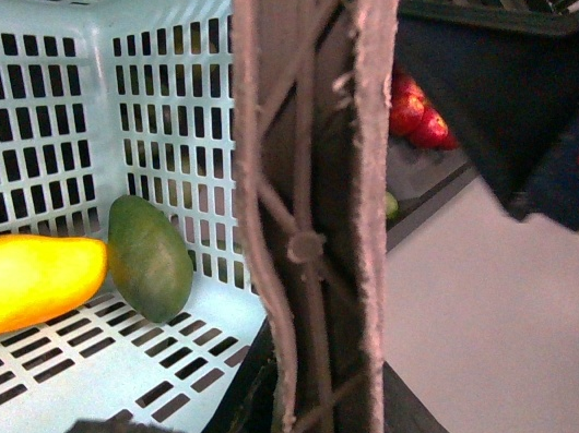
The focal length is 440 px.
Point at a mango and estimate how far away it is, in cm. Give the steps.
Pixel: (10, 284)
Endpoints: (14, 235), (14, 331)
Size in the image = 331 − 235 = 96 px
Actual size ≈ 6.2 cm
Distance from the camera = focal length × actual size / size in the image = 440 × 6.2 / 96 = 28.4 cm
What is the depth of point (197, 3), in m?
0.252
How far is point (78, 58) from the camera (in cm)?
30.8
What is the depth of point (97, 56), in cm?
31.6
